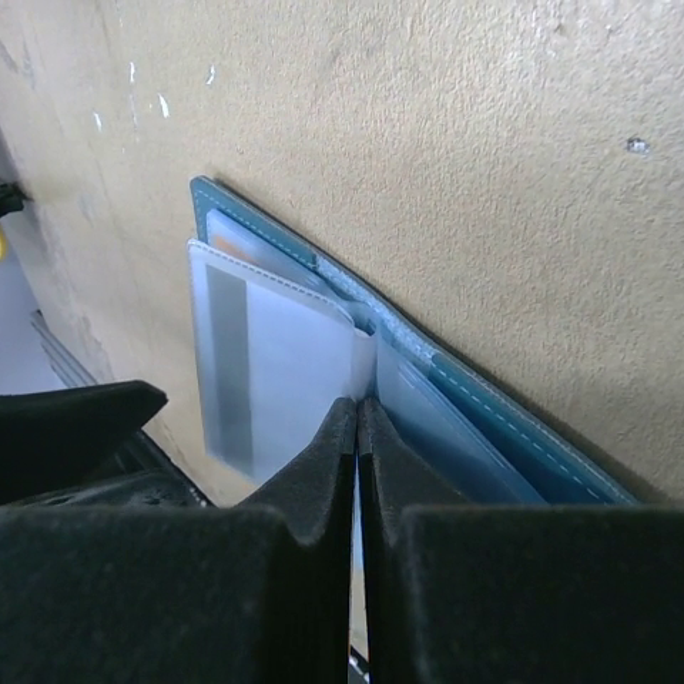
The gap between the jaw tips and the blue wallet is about 4 cm.
